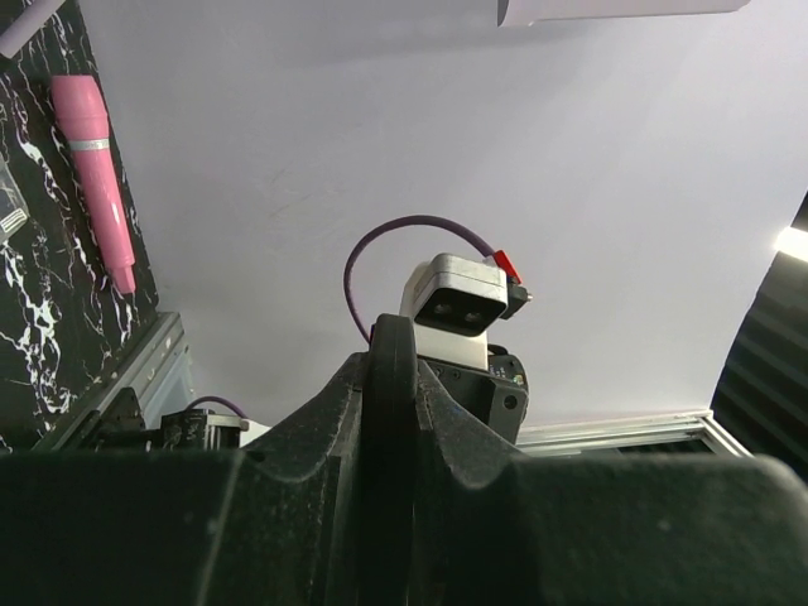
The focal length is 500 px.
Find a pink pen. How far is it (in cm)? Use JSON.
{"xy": [82, 119], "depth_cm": 48.8}
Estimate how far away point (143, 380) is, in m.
0.64
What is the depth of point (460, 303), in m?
0.26
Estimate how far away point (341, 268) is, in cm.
74.0
